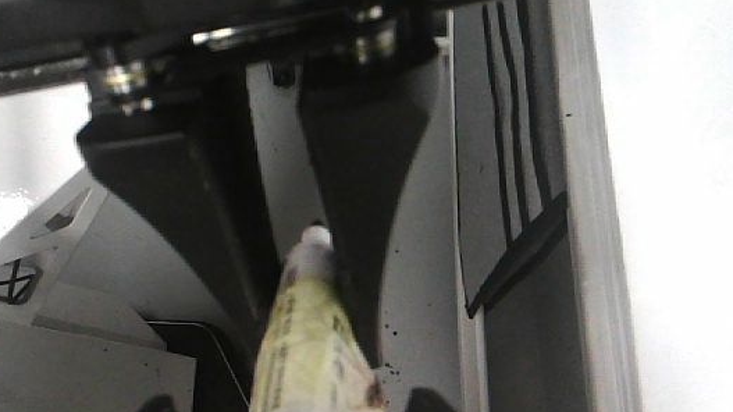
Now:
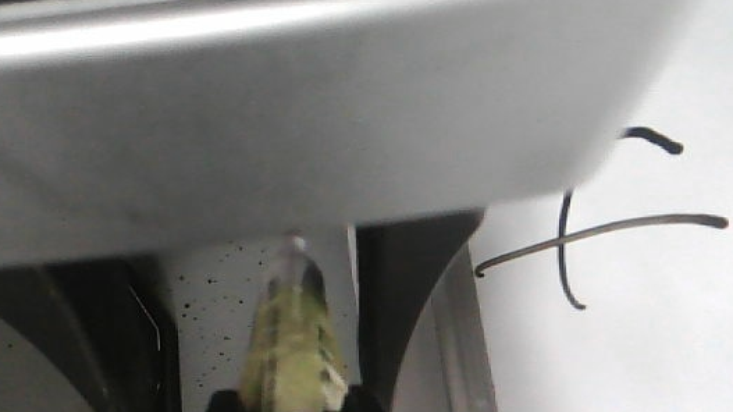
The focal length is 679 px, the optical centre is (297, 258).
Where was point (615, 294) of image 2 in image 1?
out of view
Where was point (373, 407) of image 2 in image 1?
on the gripper
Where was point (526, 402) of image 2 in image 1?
out of view
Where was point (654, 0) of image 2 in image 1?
out of view
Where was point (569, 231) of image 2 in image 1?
out of view
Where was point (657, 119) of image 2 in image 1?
out of view
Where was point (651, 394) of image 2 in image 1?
out of view
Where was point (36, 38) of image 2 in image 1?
out of view
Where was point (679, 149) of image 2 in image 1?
out of view
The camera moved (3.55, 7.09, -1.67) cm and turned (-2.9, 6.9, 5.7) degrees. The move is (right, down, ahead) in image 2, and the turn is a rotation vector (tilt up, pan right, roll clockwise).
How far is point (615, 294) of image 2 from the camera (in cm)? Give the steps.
Match in image 1: out of view, so can't triangulate
Depth ≈ 24.6 cm
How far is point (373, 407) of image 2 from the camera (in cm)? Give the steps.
Match in image 1: it moves with the camera, so can't triangulate
Depth ≈ 10.7 cm
